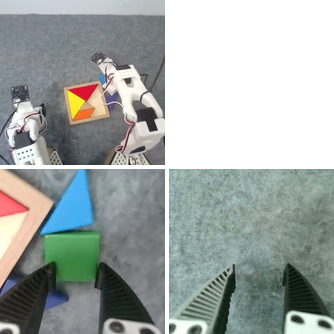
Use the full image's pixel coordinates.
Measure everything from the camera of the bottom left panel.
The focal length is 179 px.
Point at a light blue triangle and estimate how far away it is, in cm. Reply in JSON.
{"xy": [74, 209], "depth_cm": 10.9}
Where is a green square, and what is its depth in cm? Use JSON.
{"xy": [74, 253], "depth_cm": 11.9}
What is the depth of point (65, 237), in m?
0.115
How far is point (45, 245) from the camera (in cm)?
11.7
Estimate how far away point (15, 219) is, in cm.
11.1
